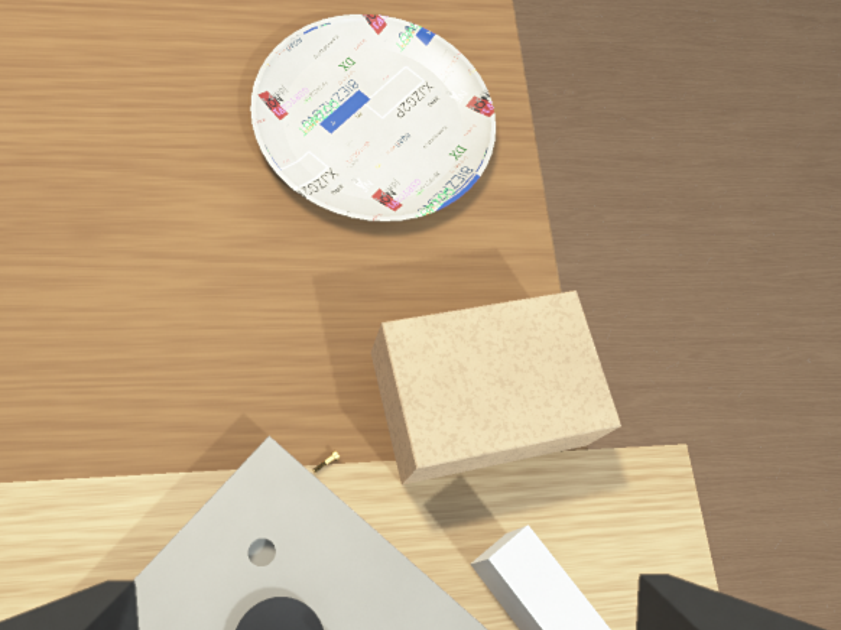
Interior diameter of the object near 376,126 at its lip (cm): 15.7
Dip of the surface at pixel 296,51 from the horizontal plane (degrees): 29
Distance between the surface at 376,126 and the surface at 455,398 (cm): 21.0
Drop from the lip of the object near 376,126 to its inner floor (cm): 1.0
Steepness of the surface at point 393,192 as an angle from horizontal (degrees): 2
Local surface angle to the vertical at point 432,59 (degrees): 66
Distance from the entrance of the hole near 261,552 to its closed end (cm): 0.8
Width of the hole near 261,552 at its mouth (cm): 1.4
